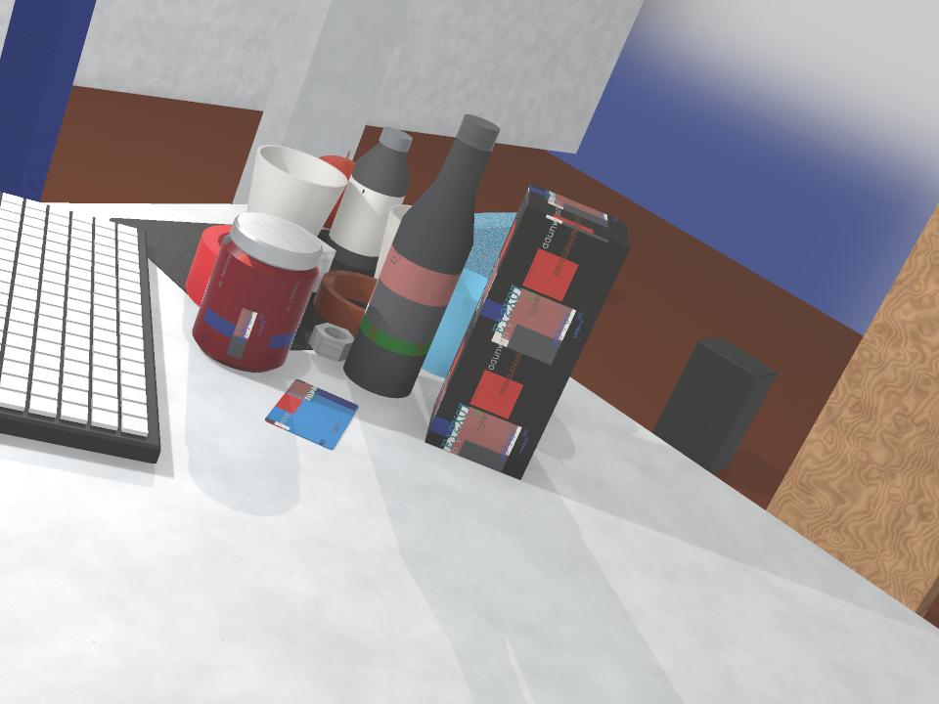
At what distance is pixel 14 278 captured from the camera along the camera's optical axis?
0.942 m

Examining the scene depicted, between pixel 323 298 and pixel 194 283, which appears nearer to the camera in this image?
pixel 194 283

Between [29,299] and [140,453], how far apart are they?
0.589 ft

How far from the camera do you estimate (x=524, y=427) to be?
0.985m

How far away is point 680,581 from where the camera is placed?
0.956m

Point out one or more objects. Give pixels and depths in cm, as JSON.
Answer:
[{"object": "cup", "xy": [293, 191], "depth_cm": 117.9}, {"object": "nut", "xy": [331, 341], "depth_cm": 105.7}]

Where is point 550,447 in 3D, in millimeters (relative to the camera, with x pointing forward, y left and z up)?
(1079, -68, -80)

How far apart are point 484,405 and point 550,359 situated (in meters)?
0.063

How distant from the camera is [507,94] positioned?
5.851 metres

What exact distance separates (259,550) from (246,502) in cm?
5.2

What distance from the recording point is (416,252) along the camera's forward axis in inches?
39.19

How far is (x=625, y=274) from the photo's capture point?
15.924ft

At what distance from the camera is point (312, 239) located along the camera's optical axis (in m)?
0.987

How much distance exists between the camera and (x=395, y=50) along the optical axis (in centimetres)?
522.4

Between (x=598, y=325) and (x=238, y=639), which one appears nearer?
(x=238, y=639)

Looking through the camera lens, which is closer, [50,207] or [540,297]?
[540,297]

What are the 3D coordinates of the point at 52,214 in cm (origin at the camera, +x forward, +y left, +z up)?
(106.3, 34.4, 11.3)

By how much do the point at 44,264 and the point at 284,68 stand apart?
2.195 meters
